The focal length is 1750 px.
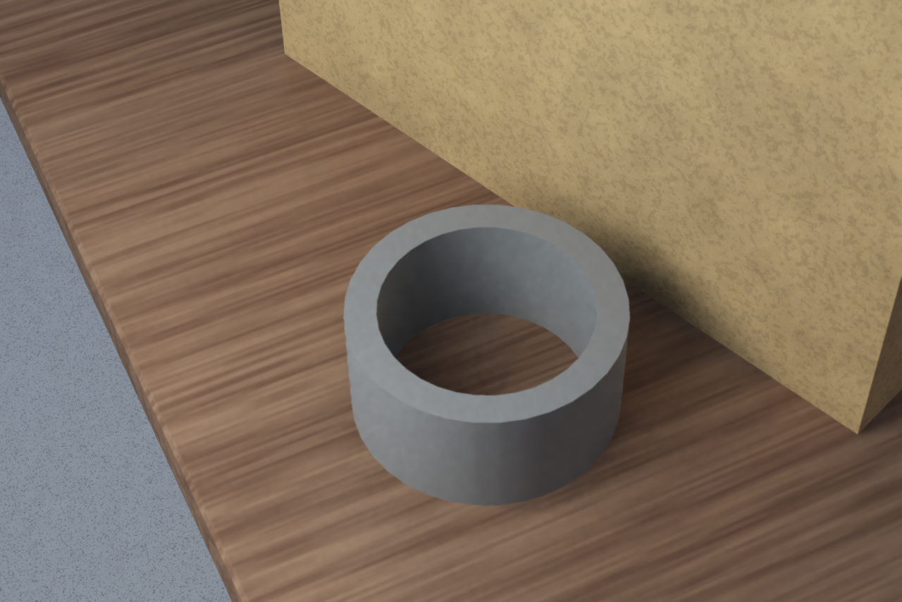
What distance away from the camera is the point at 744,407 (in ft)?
2.081

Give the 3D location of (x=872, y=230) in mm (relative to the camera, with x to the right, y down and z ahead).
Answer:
(134, -23, 558)

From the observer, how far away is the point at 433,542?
59.8 centimetres

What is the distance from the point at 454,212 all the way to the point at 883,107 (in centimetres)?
17.1

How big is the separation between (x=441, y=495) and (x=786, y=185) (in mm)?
158

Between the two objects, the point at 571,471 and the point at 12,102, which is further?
the point at 12,102

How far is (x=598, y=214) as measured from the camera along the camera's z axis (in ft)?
2.172

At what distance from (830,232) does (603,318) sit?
8.2cm

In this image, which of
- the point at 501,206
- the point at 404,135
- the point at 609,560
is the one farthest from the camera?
the point at 404,135

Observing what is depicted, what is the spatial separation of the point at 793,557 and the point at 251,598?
0.183 metres

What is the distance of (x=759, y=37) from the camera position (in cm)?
54.4

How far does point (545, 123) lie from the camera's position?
2.141 feet

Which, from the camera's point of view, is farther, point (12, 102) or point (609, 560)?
point (12, 102)

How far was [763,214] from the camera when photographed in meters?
0.592

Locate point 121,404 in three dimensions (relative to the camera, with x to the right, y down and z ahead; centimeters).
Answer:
(-26.3, 8.3, 139.6)

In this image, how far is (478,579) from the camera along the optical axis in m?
0.588

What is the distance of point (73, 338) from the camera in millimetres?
1442

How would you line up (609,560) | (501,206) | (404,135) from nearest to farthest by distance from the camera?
(609,560) < (501,206) < (404,135)

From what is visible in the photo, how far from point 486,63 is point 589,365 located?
0.136 meters

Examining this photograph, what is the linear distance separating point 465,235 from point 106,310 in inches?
5.80

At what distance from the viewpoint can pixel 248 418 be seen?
24.95 inches

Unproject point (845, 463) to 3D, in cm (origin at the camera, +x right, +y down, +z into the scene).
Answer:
(13.9, 5.7, 61.7)
